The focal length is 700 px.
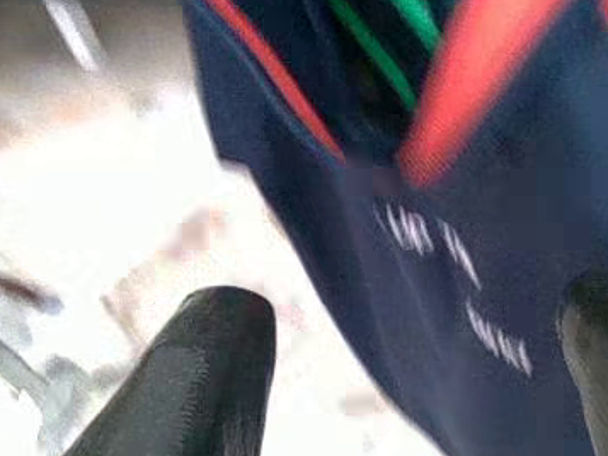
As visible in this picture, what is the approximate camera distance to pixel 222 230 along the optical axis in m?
1.023

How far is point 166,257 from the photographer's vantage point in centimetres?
100.9

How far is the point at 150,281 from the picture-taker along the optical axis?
987 millimetres

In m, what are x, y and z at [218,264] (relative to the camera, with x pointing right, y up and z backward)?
(-0.119, -0.053, -0.988)

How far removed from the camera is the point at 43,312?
0.984m

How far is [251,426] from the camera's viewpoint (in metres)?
0.075

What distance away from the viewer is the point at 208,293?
9.9cm

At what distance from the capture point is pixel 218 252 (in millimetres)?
1000

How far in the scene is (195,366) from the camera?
72mm

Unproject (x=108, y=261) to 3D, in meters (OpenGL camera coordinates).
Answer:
(-0.279, -0.050, -1.019)

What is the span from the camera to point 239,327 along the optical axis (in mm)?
84
